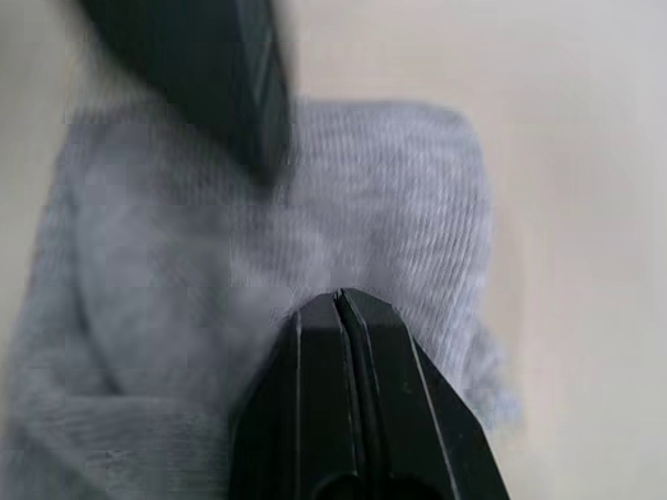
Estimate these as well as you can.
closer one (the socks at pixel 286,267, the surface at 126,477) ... the surface at 126,477
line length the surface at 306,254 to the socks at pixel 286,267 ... 0.5 cm
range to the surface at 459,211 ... 10.2 cm
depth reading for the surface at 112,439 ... 7.3 cm
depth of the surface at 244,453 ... 5.9 cm
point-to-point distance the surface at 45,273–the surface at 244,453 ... 5.7 cm
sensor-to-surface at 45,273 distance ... 9.0 cm
